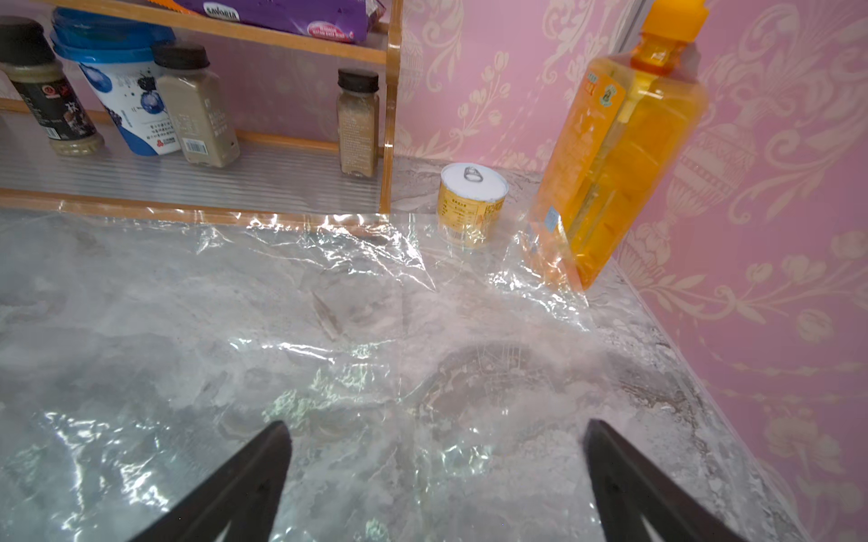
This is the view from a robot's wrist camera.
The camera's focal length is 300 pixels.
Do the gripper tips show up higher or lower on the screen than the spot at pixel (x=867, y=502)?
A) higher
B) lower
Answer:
A)
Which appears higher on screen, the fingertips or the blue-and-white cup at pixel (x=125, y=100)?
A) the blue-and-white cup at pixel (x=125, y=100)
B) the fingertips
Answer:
A)
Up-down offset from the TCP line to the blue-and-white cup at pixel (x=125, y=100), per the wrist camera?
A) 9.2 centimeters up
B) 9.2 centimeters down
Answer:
A)
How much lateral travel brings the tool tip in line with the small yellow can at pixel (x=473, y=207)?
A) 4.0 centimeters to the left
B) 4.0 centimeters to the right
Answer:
B)
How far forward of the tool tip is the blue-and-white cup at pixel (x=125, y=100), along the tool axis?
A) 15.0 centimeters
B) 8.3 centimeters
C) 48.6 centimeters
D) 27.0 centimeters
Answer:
D)
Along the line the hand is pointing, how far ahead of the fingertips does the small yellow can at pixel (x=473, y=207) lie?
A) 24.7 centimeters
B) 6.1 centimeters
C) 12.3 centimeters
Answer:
A)
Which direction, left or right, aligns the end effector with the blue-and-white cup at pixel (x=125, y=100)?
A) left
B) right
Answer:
A)
